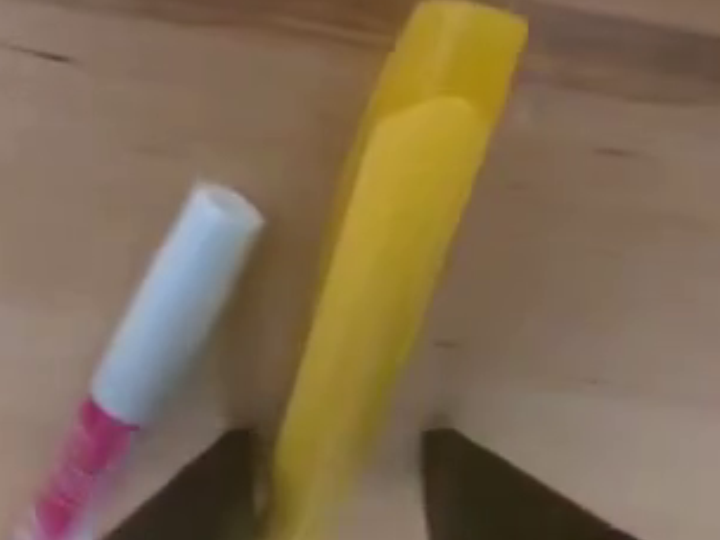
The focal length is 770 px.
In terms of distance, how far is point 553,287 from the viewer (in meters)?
0.090

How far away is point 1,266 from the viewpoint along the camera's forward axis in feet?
0.274

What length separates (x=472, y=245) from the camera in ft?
0.286

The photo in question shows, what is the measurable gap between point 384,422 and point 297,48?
46 mm

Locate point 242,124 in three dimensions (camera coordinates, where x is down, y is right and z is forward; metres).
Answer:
(-0.015, -0.012, 0.078)

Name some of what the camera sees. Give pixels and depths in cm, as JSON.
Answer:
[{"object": "yellow marker", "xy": [358, 304], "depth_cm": 8.2}, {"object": "pink-and-white marker", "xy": [129, 387], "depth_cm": 8.8}]

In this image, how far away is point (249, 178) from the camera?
0.081 meters

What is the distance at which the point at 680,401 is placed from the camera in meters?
0.099

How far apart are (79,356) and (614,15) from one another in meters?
0.068

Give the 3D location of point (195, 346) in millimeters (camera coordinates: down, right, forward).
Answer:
(9, -19, 87)

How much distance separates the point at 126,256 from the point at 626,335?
0.059 metres

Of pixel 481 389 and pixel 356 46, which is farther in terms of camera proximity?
pixel 481 389

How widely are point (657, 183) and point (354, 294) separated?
34 mm

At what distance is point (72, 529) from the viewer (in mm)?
99

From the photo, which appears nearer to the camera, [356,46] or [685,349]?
[356,46]

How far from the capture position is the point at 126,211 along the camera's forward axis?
3.23 inches

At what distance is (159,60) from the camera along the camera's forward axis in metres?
0.076
